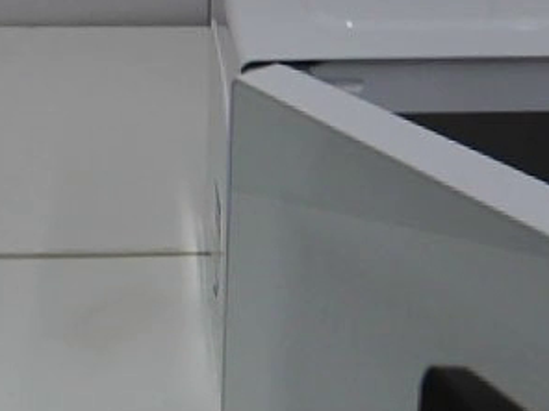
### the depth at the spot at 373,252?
That's 43.0 cm.

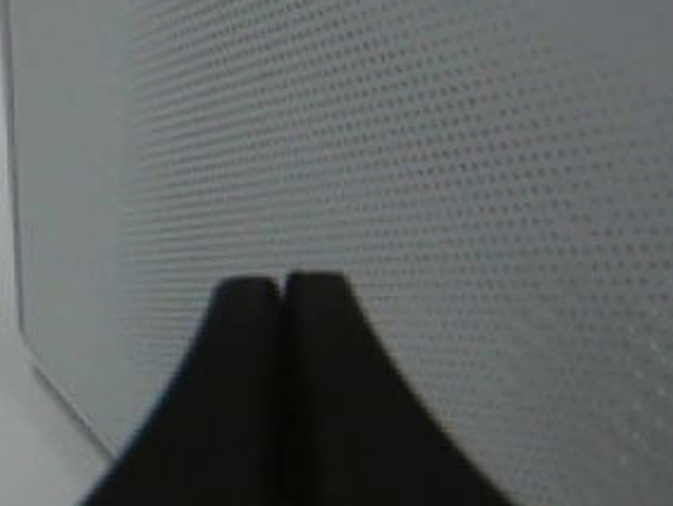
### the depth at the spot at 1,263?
That's 39.9 cm.

